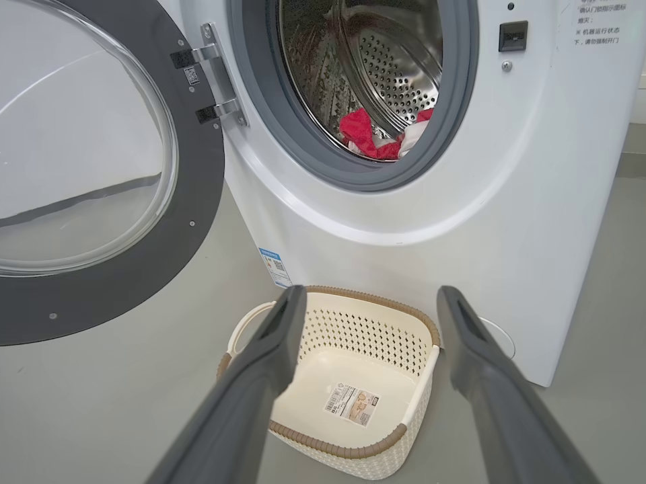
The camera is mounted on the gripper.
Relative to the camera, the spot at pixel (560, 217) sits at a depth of 29 centimetres.
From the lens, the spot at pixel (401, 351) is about 51 centimetres away.
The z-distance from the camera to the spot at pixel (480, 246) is 36 centimetres.
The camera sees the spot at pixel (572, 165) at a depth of 26 centimetres.
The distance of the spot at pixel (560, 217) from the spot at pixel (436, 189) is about 13 centimetres.
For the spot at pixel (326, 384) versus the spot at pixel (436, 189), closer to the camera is the spot at pixel (436, 189).
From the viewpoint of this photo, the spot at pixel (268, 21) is 45 centimetres away.
